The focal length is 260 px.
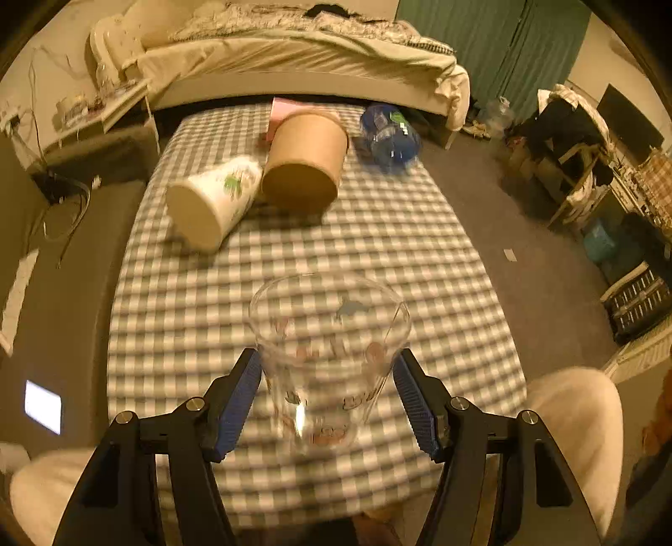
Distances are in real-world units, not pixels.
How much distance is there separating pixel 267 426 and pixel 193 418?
0.114 metres

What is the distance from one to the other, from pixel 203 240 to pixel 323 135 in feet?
0.496

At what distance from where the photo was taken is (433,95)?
1.089m

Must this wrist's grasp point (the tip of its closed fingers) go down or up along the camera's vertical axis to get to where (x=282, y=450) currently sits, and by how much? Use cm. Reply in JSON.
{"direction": "down", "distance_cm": 8.0}

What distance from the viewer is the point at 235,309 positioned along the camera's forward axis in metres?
0.203

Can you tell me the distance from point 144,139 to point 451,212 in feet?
2.466

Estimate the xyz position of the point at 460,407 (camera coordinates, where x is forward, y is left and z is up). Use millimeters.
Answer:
(70, -44, -39)

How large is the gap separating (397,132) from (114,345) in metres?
0.391

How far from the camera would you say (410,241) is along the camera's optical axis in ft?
0.868

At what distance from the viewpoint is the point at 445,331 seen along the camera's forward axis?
21.8 centimetres

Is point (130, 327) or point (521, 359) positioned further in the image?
point (521, 359)

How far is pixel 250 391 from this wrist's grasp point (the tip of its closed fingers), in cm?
4.7

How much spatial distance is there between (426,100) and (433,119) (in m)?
0.381

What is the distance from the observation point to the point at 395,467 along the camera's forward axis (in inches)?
6.14

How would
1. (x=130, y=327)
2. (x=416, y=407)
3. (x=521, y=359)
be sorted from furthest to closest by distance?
1. (x=521, y=359)
2. (x=130, y=327)
3. (x=416, y=407)

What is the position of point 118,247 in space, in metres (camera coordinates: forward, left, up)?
(0.463, 0.496, 0.097)

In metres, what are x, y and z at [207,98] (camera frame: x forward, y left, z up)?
(0.961, 0.612, 0.975)

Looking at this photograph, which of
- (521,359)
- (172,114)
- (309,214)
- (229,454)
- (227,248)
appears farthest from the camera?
(172,114)

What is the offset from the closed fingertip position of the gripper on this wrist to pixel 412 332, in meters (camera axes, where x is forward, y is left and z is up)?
(0.083, -0.075, -0.004)

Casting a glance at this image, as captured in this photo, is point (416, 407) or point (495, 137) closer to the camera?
point (416, 407)

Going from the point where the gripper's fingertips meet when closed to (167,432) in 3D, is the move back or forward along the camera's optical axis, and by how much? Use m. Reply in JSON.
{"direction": "back", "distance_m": 0.070}

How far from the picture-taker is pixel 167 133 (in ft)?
3.750

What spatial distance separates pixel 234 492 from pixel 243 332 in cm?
12.7

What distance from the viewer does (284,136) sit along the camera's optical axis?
0.721ft

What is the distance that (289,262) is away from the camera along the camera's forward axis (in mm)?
232

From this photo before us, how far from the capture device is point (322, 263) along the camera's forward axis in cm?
23.6

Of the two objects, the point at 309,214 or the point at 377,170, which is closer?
the point at 309,214
